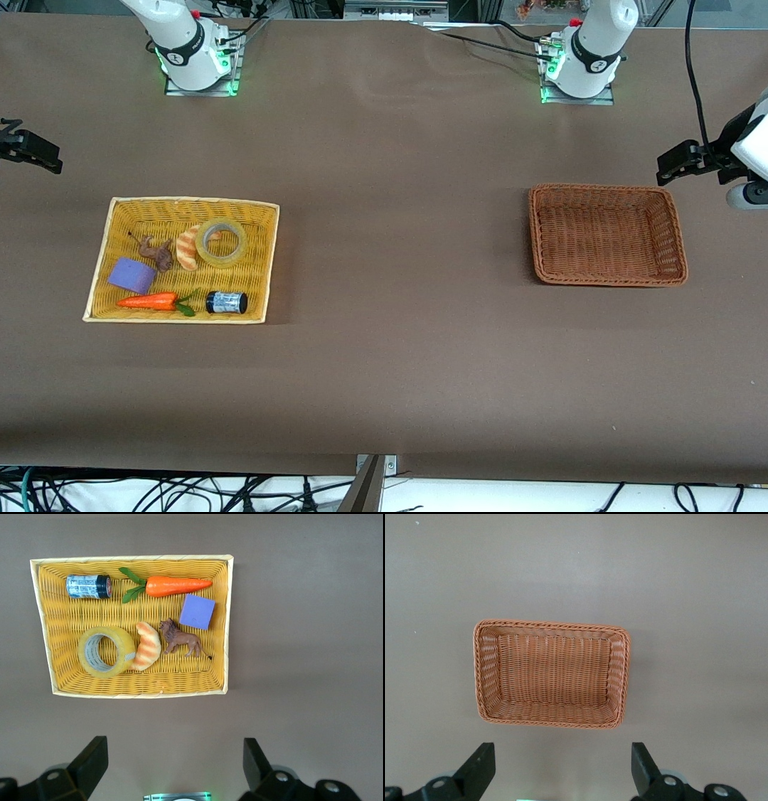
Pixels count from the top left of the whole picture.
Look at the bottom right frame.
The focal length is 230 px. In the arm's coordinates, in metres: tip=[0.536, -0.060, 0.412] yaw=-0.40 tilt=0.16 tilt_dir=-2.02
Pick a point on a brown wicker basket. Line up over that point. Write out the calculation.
Brown wicker basket: at (481, 670)
Going straight down, the gripper lands at: (575, 644)
Offset right in the image ≈ -0.214 m
Offset up in the image ≈ -0.046 m
Image right, in the arm's axes = (cos(yaw), sin(yaw)) = (cos(-0.40), sin(-0.40)) = (0.921, -0.389)
Image up, in the arm's axes = (-sin(yaw), cos(yaw)) = (0.389, 0.921)
Move = offset right · image right + offset up · image up = -0.214 · (0.921, -0.389) + (-0.046) · (0.389, 0.921) = (-0.215, 0.041) m
Goal = tip + move = (0.536, -0.060) + (-0.215, 0.041) = (0.321, -0.019) m
Distance to move = √((-0.215)² + 0.041²) = 0.219 m
Lined up already (within 0.02 m)? 0.219 ≥ 0.02, so no
